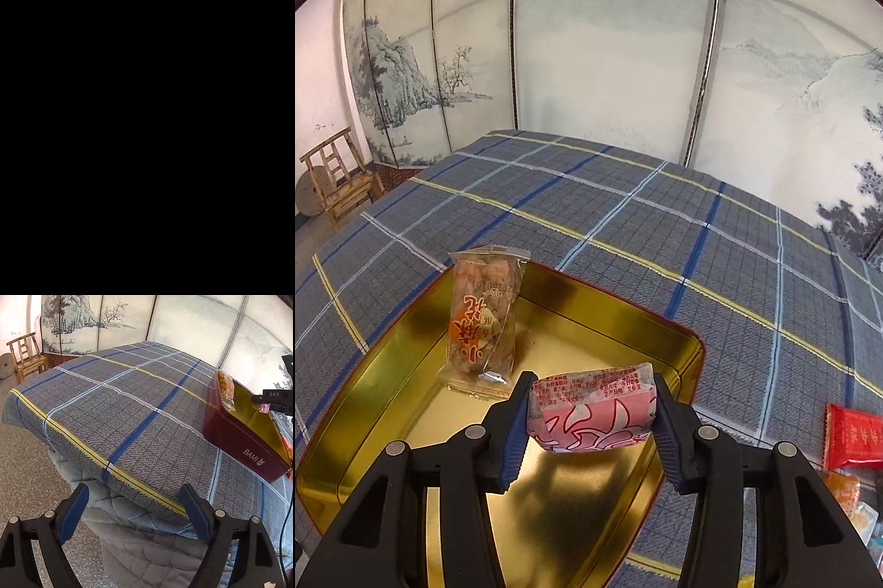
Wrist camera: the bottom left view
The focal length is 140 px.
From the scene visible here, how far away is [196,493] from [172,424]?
4.26 inches

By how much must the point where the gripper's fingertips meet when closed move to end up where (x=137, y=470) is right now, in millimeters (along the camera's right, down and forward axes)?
(2, -14, -1)

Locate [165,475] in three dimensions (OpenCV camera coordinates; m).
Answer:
(0.018, 0.032, 0.131)

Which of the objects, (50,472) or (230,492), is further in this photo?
(50,472)

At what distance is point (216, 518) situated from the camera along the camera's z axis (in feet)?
0.214

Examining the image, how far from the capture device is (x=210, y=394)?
0.804 feet

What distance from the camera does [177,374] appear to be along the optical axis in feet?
1.033

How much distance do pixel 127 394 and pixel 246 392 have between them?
1.064ft

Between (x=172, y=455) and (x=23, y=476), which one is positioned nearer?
(x=172, y=455)

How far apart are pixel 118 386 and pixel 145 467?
0.150 m

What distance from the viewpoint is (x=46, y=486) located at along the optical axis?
2.014 feet

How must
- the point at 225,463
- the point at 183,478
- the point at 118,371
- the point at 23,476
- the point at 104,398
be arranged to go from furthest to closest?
the point at 23,476
the point at 118,371
the point at 104,398
the point at 225,463
the point at 183,478

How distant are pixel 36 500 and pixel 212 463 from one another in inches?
33.50

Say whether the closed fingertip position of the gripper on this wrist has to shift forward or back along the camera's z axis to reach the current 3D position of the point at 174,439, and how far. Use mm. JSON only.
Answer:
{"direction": "forward", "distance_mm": 38}

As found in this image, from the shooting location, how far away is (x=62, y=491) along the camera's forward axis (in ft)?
2.074

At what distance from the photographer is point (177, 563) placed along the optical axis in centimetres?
14.2

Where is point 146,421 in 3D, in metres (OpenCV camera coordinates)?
(0.001, -0.025, 0.174)

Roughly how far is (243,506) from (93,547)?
2.259 ft

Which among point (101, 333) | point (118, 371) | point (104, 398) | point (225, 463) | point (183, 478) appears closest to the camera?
point (183, 478)

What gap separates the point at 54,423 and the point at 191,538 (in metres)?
0.258

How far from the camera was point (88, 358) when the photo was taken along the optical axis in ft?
0.939

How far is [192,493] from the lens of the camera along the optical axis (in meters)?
0.093

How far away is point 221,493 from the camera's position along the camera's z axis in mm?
133

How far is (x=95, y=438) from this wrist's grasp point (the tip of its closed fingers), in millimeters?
62

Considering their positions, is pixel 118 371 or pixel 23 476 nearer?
pixel 118 371

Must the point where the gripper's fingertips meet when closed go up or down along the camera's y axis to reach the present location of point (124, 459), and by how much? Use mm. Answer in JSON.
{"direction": "up", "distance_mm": 24}

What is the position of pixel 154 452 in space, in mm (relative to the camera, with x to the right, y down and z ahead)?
(8, 12, 146)
